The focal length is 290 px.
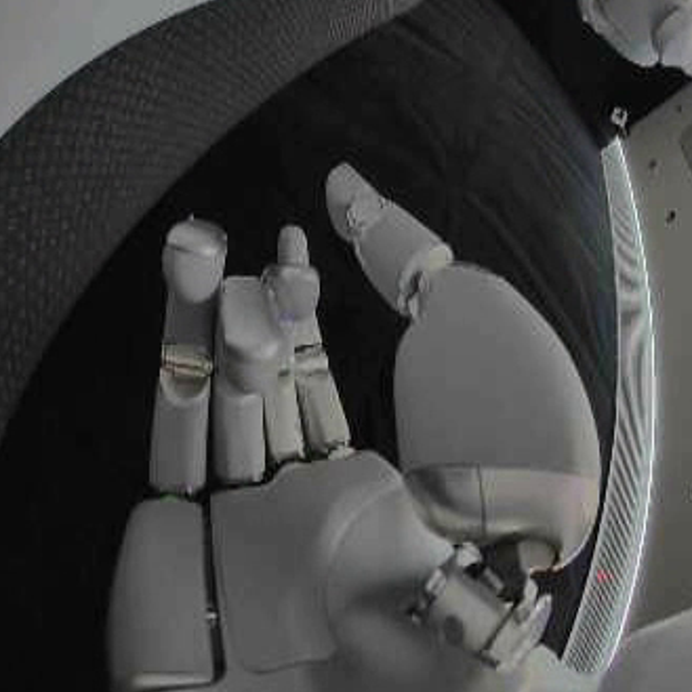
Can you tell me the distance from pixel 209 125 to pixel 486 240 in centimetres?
76.5

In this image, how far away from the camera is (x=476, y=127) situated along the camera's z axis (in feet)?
2.72

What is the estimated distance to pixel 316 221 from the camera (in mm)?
594

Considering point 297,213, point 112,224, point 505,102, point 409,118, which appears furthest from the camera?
point 505,102

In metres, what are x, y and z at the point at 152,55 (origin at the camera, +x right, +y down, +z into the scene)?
(-0.124, -0.139, 0.113)

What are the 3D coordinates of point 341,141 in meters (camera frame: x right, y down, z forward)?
(-0.013, -0.417, 0.647)

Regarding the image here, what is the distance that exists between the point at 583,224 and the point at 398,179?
40.49 inches

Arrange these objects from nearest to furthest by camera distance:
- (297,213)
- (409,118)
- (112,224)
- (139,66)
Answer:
1. (139,66)
2. (112,224)
3. (297,213)
4. (409,118)

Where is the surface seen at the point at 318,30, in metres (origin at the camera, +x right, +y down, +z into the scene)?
(-0.036, -0.305, 0.255)

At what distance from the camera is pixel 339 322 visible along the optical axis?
57.5 centimetres

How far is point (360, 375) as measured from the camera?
57.3 centimetres

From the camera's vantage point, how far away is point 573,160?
1.08 metres

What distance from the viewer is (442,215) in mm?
709

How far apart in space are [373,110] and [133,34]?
2.475 feet

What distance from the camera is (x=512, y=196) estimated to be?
2.702 ft

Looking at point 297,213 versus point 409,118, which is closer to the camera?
point 297,213

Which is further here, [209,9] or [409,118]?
[409,118]

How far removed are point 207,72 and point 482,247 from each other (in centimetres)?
76.7

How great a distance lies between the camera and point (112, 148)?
0.13 metres

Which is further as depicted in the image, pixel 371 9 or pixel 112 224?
pixel 371 9

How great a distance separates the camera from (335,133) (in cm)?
64.4

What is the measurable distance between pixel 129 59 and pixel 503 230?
0.94m

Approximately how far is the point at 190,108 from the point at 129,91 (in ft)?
0.24
